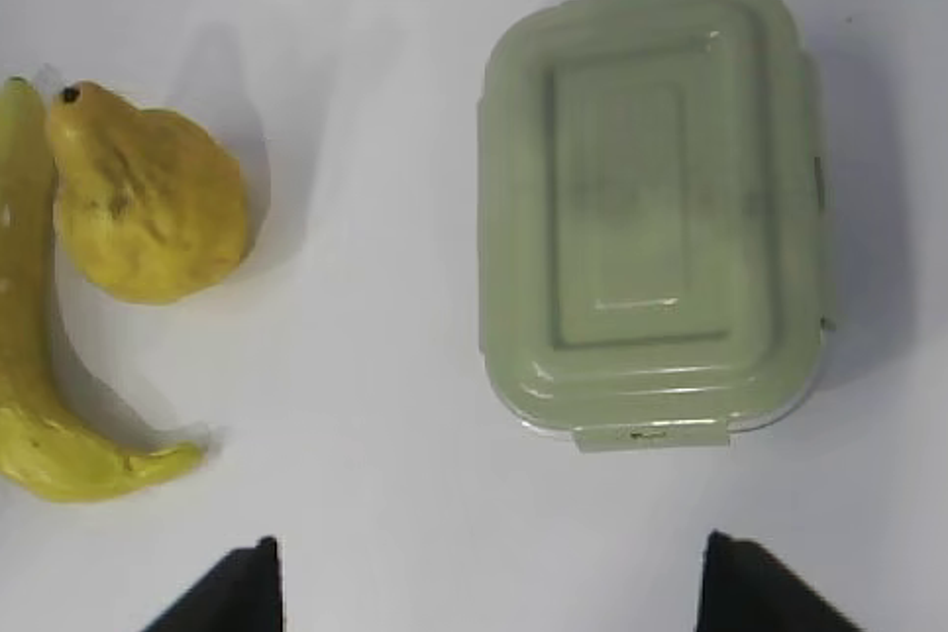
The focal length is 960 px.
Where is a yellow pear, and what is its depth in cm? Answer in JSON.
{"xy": [152, 222], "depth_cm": 35.1}
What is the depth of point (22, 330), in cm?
39.4
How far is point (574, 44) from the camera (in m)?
0.313
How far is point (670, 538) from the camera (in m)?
0.331
